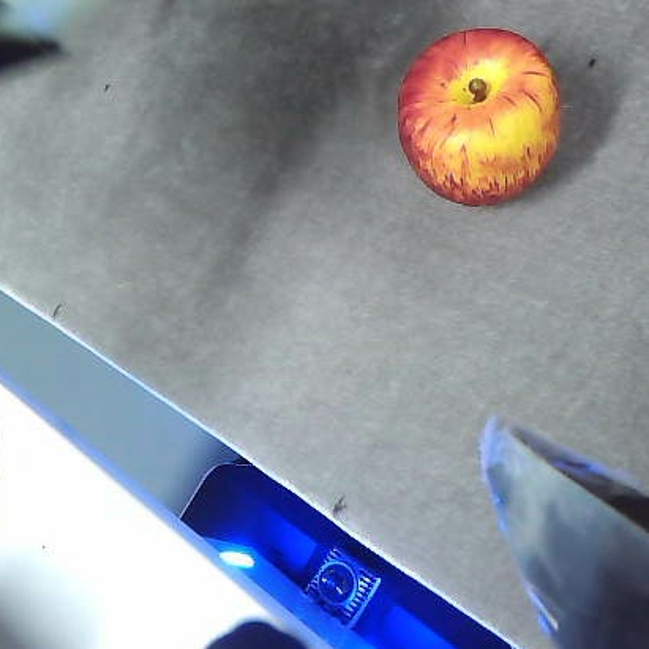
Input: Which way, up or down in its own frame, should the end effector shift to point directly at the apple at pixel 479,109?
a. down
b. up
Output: b
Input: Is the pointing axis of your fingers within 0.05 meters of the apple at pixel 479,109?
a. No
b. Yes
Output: a
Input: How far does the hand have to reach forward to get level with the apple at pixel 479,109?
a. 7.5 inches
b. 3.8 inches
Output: a
